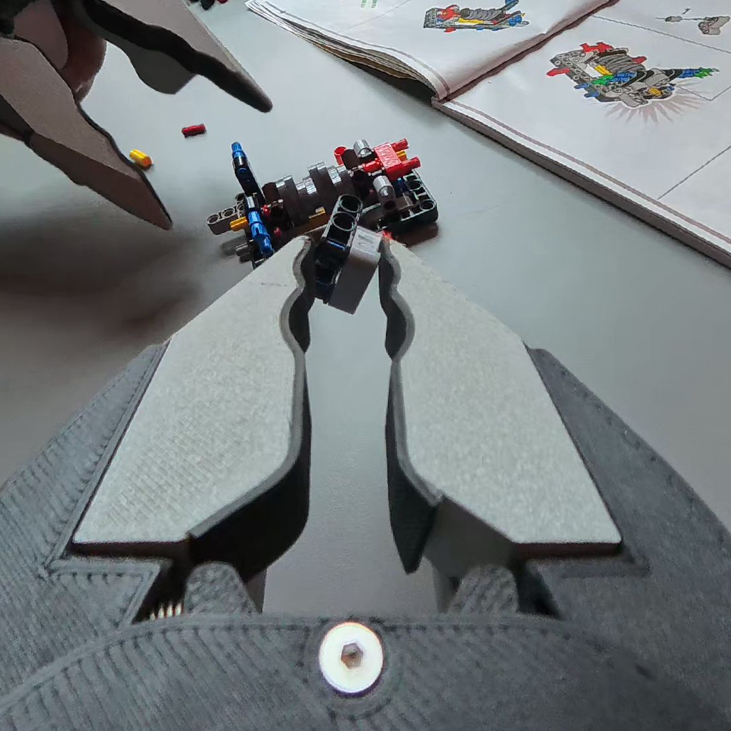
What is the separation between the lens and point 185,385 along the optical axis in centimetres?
8.7

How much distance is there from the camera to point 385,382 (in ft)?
0.66

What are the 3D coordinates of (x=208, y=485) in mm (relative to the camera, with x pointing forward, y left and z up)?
(73, 21, -15)

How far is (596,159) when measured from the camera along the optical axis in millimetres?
232

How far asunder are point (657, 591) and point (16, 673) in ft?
0.22

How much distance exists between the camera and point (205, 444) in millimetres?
78

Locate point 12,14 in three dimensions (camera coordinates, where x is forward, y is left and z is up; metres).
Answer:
(0.201, 0.152, 0.151)

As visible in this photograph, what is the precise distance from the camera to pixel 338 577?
17.1cm

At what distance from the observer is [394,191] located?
8.81 inches

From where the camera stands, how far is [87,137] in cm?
20.6

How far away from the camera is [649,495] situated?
7.4 centimetres

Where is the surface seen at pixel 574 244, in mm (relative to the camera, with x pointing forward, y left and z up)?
(217, -86, 53)

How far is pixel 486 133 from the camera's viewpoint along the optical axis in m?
0.26
